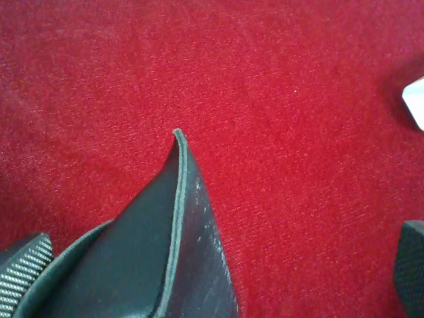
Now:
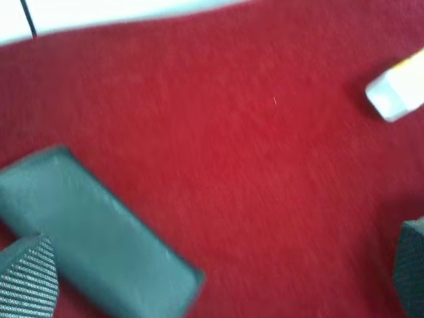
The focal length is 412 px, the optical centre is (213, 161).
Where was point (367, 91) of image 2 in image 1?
[403, 93]
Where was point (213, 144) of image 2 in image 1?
[213, 145]
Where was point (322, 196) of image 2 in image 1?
[344, 224]
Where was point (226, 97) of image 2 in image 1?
[234, 80]
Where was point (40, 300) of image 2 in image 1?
on the gripper
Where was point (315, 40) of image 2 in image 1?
[347, 17]
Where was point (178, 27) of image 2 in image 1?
out of view
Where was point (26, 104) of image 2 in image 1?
out of view
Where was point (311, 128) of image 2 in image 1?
[337, 133]
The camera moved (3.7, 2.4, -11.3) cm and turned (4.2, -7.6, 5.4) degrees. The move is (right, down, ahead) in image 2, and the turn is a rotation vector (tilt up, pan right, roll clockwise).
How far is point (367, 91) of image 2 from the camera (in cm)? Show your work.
In image 1: (403, 93)
Lens distortion: small
Corrected for the turn = (403, 93) rotated by (-4.2, 7.6, -5.4) degrees = (465, 99)
Disparity in x = 465 - 367 = 98 px
Pixels from centre = 465 - 213 = 252 px
Depth = (focal length * move right - pixels from centre * move ahead) / disparity = (412 * 3.7 - 252 * (-11.3)) / 98 = (1524.4 - (-2847.6)) / 98 = 4372 / 98 = 44.6 cm
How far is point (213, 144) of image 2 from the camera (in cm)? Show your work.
In image 1: (213, 145)
Lens distortion: small
Corrected for the turn = (213, 145) rotated by (-4.2, 7.6, -5.4) degrees = (268, 173)
Disparity in x = 268 - 213 = 55 px
Pixels from centre = 268 - 213 = 55 px
Depth = (focal length * move right - pixels from centre * move ahead) / disparity = (412 * 3.7 - 55 * (-11.3)) / 55 = (1524.4 - (-621.5)) / 55 = 2145.9 / 55 = 39.0 cm
